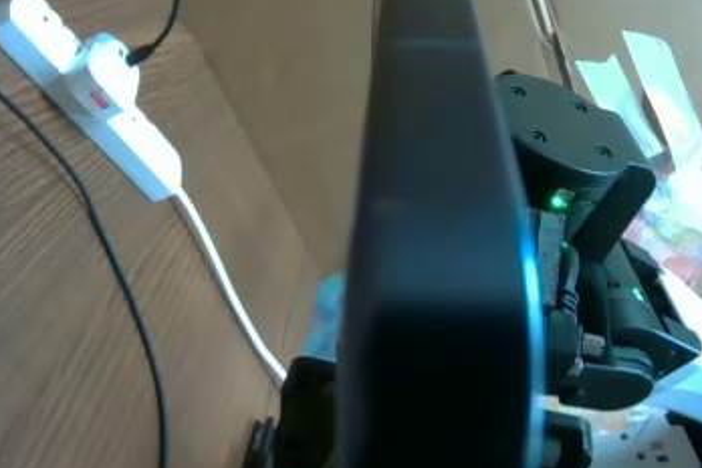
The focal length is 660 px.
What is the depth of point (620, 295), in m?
0.281
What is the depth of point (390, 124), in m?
0.067
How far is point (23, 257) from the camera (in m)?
0.427
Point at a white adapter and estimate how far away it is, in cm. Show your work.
Position in the image: (83, 73)
Edges: (69, 114), (124, 60)
Span in the image = √((124 - 69)² + (114 - 60)²) = 77 px
Actual span ≈ 6.1 cm
Depth = focal length × actual span / span in the image = 660 × 6.1 / 77 = 52.3 cm
